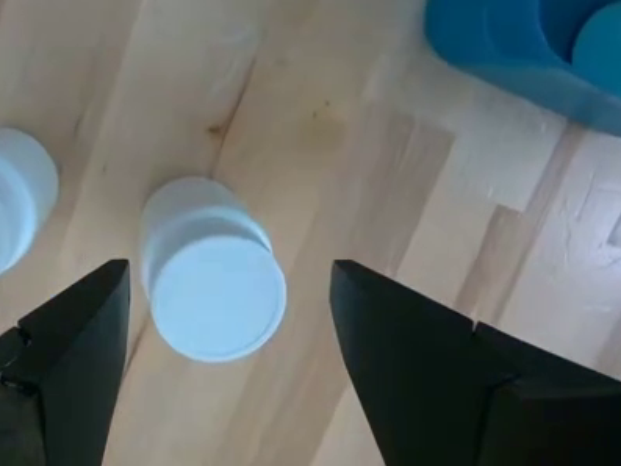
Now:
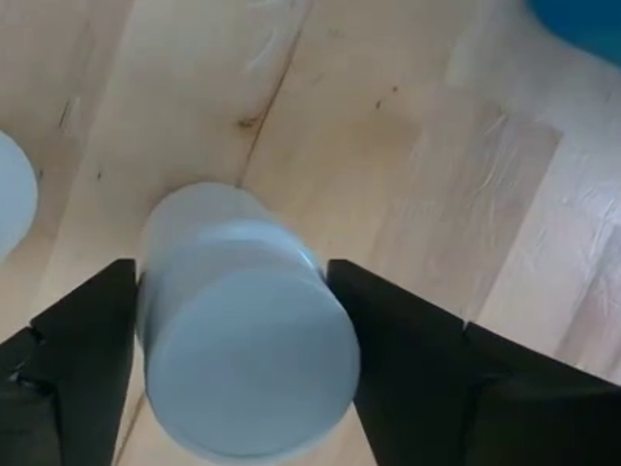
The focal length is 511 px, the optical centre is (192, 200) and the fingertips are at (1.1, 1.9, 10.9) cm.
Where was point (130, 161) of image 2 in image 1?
[129, 158]
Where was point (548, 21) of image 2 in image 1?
[442, 52]
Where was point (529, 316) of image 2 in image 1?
[435, 273]
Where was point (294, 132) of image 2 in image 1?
[252, 136]
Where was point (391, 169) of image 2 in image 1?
[326, 165]
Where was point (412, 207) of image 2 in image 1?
[342, 193]
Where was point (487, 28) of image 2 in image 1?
[395, 58]
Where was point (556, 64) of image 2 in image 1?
[448, 85]
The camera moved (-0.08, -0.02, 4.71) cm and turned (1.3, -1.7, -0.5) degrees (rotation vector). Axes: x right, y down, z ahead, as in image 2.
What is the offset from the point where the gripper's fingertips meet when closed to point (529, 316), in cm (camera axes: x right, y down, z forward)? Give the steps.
In image 1: (435, 273)
Lens distortion: small
Corrected for the turn = (435, 273) rotated by (-1.3, 1.7, 0.5) degrees = (454, 288)
Disparity in x = 454 − 529 = -75 px
Pixels from centre = 454 − 192 = 262 px
Depth = (focal length × move right − pixels from centre × move ahead) / disparity = (511 × (-0.08) − 262 × 4.71) / (-75) = (-40.88 − 1234.02) / (-75) = -1274.9 / (-75) = 17.0 cm
Right of the camera ≈ 11.4 cm
Down from the camera ≈ 3.9 cm
From the fingertips = (right, down, depth) − fingertips = (11.4, 3.9, 17.0) − (1.1, 1.9, 10.9) = (10.3, 2.0, 6.1) cm
Between the fingers? no
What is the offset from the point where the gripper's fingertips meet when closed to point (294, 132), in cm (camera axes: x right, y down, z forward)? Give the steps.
In image 1: (252, 136)
Lens distortion: small
Corrected for the turn = (252, 136) rotated by (-1.3, 1.7, 0.5) degrees = (268, 148)
Disparity in x = 268 − 294 = -26 px
Pixels from centre = 268 − 192 = 76 px
Depth = (focal length × move right − pixels from centre × move ahead) / disparity = (511 × (-0.08) − 76 × 4.71) / (-26) = (-40.88 − 357.96) / (-26) = -398.84 / (-26) = 15.3 cm
Right of the camera = (x − centre x) × depth / focal length = (294 − 192) × 15.3 / 511 = 3.1 cm
Down from the camera = (y − centre y) × depth / focal length = (132 − 200) × 15.3 / 511 = -2.0 cm
From the fingertips = (right, down, depth) − fingertips = (3.1, -2.0, 15.3) − (1.1, 1.9, 10.9) = (2.0, -3.9, 4.4) cm
Between the fingers? no
